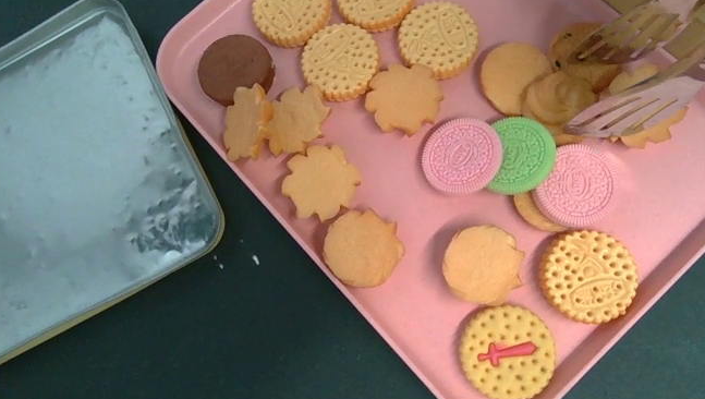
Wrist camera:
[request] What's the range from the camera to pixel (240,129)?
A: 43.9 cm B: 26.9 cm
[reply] B
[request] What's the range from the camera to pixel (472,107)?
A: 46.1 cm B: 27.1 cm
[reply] B
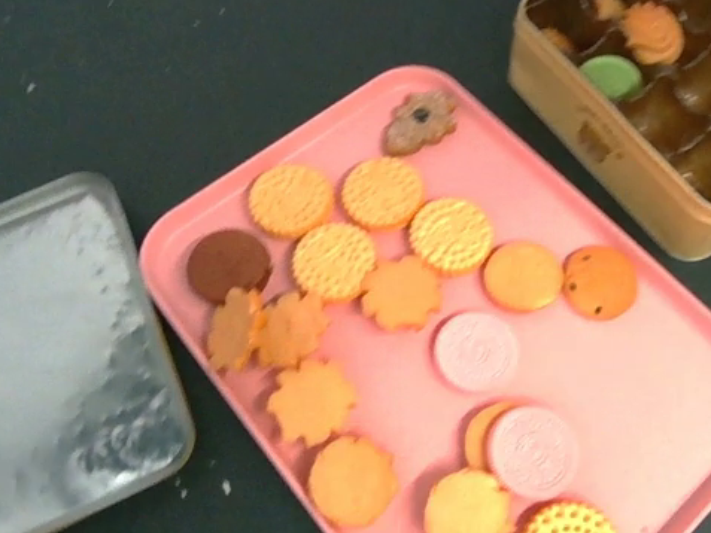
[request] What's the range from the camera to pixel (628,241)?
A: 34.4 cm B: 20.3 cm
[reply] A
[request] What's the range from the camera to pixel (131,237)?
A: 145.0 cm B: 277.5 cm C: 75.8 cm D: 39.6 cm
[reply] D
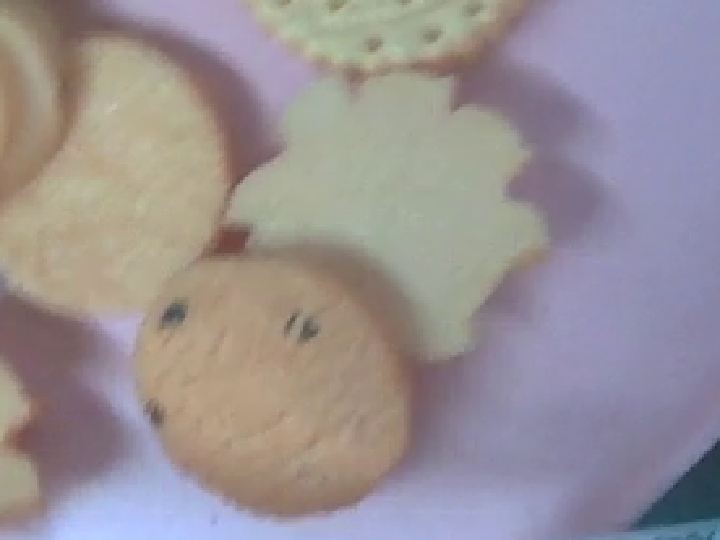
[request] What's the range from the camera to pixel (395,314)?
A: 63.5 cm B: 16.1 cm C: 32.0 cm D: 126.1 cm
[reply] B
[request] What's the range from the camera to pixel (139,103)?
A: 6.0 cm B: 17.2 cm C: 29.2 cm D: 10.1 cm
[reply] B
